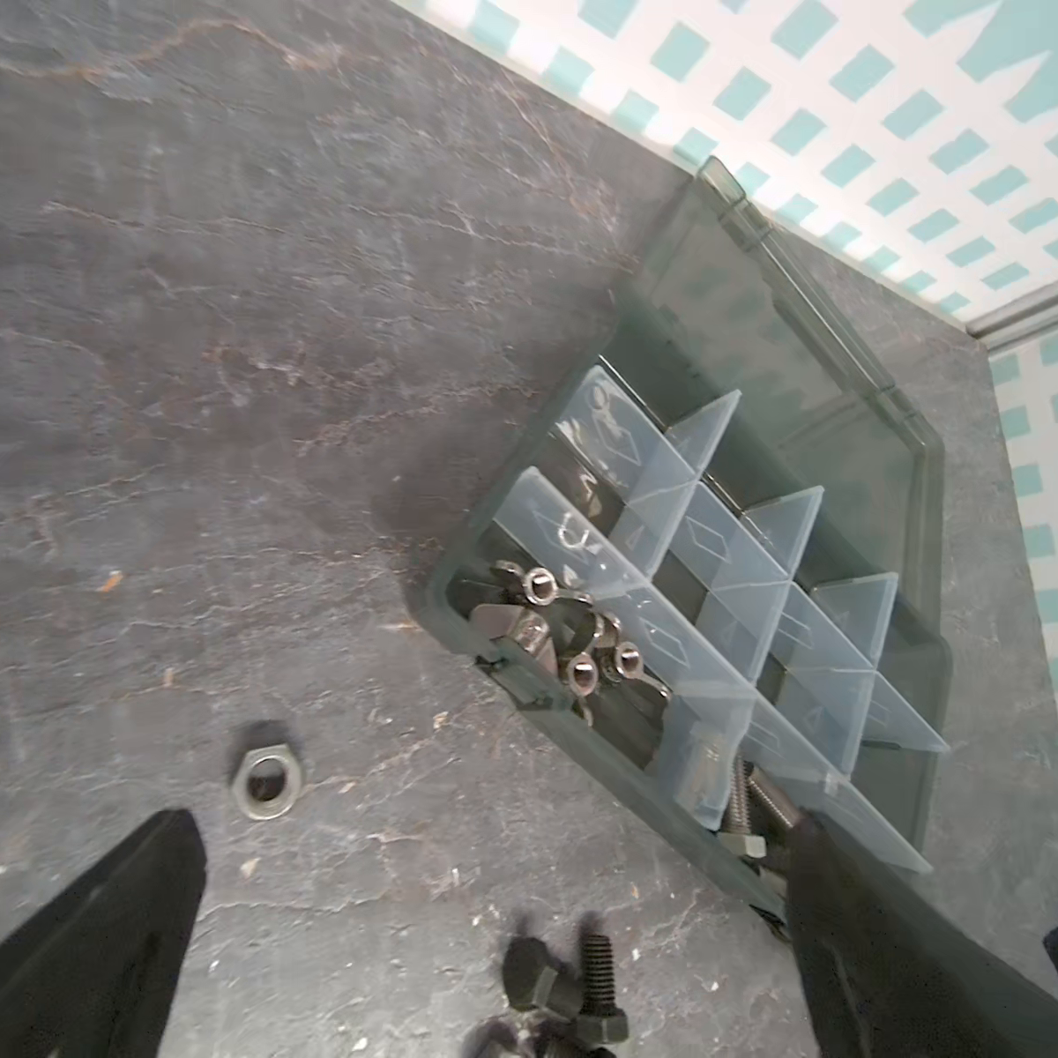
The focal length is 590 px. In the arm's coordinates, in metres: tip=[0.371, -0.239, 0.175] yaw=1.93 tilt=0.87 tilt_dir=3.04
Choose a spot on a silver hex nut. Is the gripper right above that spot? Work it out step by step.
Silver hex nut: at (265, 773)
Going straight down, the gripper lands at: (293, 765)
Gap right in the picture: about -0.008 m
Gap up in the picture: about -0.004 m
Picture right, in the arm's axes = (cos(yaw), sin(yaw)) = (cos(1.93), sin(1.93)) = (-0.352, 0.936)
Picture up, in the arm's axes = (-sin(yaw), cos(yaw)) = (-0.936, -0.352)
Move = gap right * picture right + gap up * picture up = -0.008 * (-0.352, 0.936) + (-0.004) * (-0.936, -0.352) = (0.007, -0.006) m
New position = tip + move = (0.371, -0.239) + (0.007, -0.006) = (0.378, -0.245) m
Distance to move = sqrt(0.007^2 + (-0.006)^2) = 0.009 m
Lined up (within 0.02 m)? 0.009 < 0.02, so yes
